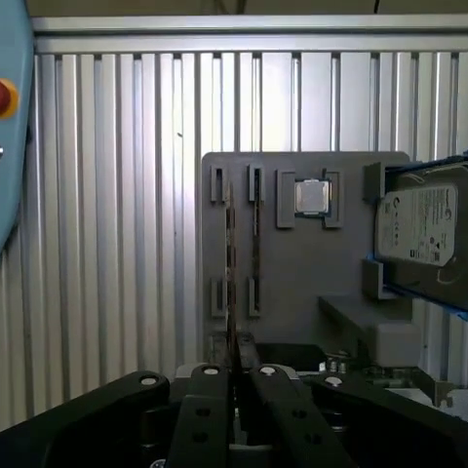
Tell me the distance from the camera to the silver hard drive. Use cm.
Answer: 28.3 cm
Planning a pinch grasp on the small square chip: how wide is it in cm?
Answer: 3.2 cm
Not the pixel distance, the real one: how far is the small square chip at (311,198) from the grey fixture plate at (319,264) in cm?
Answer: 6.7 cm
